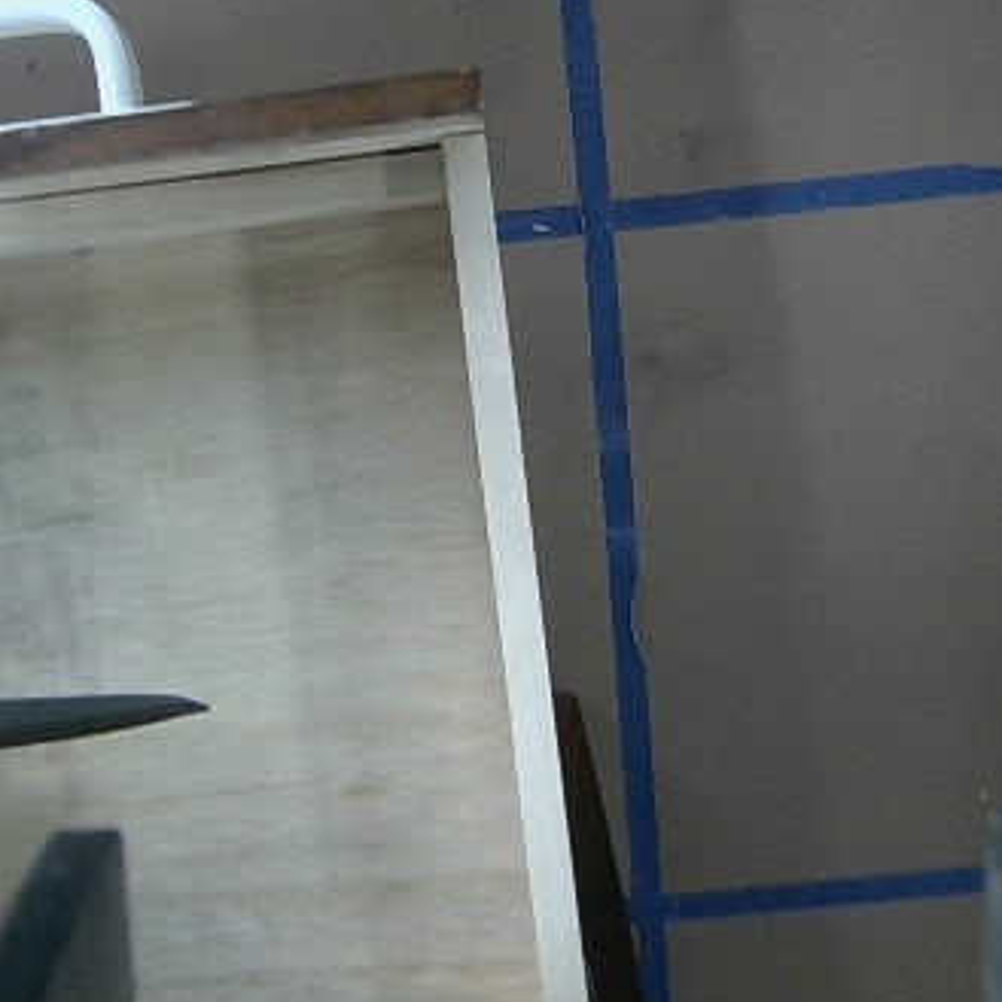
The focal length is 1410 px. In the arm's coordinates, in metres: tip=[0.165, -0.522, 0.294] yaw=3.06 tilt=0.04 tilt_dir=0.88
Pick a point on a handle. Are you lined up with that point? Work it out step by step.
Handle: pixel (25, 10)
Where the gripper would land: (514, 523)
Gap right in the picture ≈ -0.106 m
Gap up in the picture ≈ 0.113 m
Picture right, in the arm's axes = (cos(yaw), sin(yaw)) = (cos(3.06), sin(3.06)) = (-0.997, 0.082)
Picture up, in the arm's axes = (-sin(yaw), cos(yaw)) = (-0.082, -0.997)
Move = gap right × picture right + gap up × picture up = -0.106 × (-0.997, 0.082) + 0.113 × (-0.082, -0.997) = (0.096, -0.121) m
Target = tip + move = (0.165, -0.522) + (0.096, -0.121) = (0.261, -0.643) m
Length of the move = √(0.096² + (-0.121)²) = 0.154 m
Lined up (within 0.02 m)? 0.154 ≥ 0.02, so no
